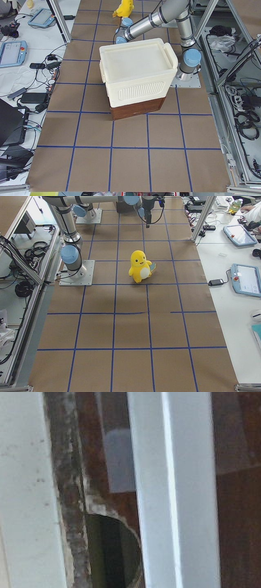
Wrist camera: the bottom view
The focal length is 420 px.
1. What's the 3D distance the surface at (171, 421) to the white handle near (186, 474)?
1.6 centimeters
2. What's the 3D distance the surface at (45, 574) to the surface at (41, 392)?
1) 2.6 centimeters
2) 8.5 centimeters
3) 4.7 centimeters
2
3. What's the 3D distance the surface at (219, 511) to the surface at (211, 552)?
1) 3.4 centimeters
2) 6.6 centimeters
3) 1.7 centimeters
2
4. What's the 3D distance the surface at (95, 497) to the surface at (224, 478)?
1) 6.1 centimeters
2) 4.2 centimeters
1
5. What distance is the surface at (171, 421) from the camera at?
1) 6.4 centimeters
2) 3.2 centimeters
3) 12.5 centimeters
3
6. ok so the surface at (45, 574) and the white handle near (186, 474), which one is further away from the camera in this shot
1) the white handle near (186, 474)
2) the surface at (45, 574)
2
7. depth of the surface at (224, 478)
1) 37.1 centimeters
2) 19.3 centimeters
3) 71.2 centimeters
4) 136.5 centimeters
2
